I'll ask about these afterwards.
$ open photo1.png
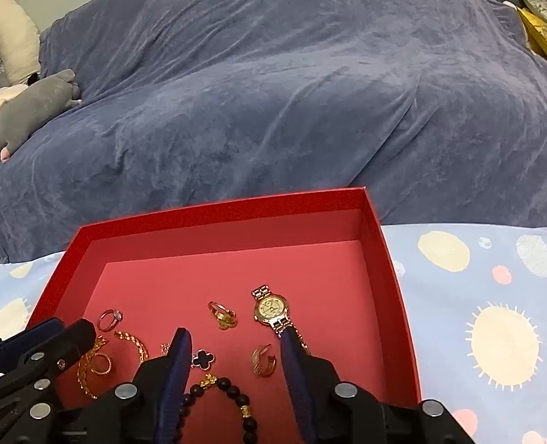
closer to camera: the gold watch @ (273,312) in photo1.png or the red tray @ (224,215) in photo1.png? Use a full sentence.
In the depth comparison of the gold watch @ (273,312) in photo1.png and the red tray @ (224,215) in photo1.png, the closer one is the gold watch.
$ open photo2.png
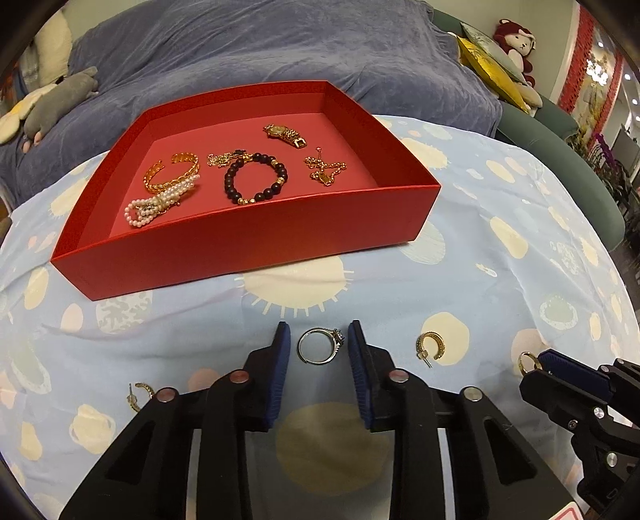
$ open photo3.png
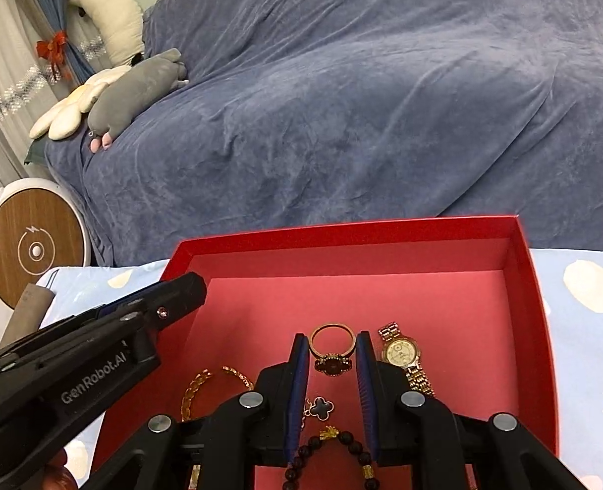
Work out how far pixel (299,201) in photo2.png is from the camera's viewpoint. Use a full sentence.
Pixel (299,201) in photo2.png has a depth from the camera of 0.109 metres.
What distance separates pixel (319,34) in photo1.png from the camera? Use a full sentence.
Measured from the camera, pixel (319,34) in photo1.png is 0.784 metres away.
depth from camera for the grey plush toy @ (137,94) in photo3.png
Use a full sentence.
The distance from the camera to the grey plush toy @ (137,94) in photo3.png is 0.865 metres.
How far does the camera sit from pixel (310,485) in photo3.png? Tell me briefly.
The depth of pixel (310,485) in photo3.png is 0.126 metres.
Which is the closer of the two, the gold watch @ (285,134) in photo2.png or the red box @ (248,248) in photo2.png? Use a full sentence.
Comparing the gold watch @ (285,134) in photo2.png with the red box @ (248,248) in photo2.png, the nearer to the camera is the red box.
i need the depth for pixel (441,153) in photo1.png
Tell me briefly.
Pixel (441,153) in photo1.png sits 0.572 metres from the camera.
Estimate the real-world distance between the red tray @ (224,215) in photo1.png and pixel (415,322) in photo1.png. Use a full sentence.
The vector from the red tray @ (224,215) in photo1.png to pixel (415,322) in photo1.png has a length of 0.153 metres.
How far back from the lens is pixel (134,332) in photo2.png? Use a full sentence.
Pixel (134,332) in photo2.png has a depth from the camera of 0.110 metres.
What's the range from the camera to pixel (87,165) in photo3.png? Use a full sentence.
The camera sees pixel (87,165) in photo3.png at a depth of 0.895 metres.
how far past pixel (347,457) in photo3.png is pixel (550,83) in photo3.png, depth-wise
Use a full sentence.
Taking pixel (347,457) in photo3.png as the reference, pixel (550,83) in photo3.png is farther away by 0.236 metres.
